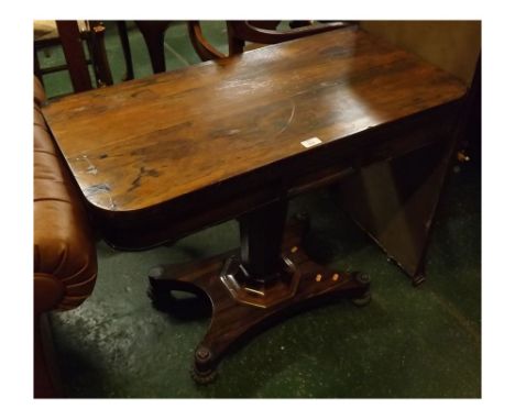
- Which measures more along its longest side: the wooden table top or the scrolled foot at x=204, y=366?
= wooden table top
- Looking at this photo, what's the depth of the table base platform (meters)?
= 1.88
